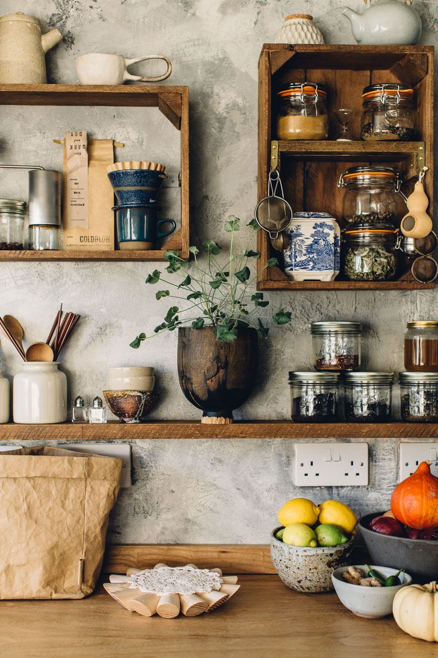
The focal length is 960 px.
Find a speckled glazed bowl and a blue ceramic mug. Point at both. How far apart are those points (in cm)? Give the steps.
Speckled glazed bowl: at (308, 564), depth: about 170.4 cm
Blue ceramic mug: at (140, 226), depth: about 180.0 cm
Difference across the image: about 68.1 cm
Depth difference = 180.0 - 170.4 = 9.6 cm
Straight-line distance = sqrt(difference across the image^2 + depth difference^2) = sqrt(68.1^2 + 9.6^2) = 68.8 cm
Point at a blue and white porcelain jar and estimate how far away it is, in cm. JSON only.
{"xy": [312, 247], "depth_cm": 179.4}
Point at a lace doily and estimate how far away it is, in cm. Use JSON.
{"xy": [176, 580], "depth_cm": 170.9}
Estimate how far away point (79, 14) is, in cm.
189.9
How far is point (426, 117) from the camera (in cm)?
178.9
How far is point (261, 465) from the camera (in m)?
1.899
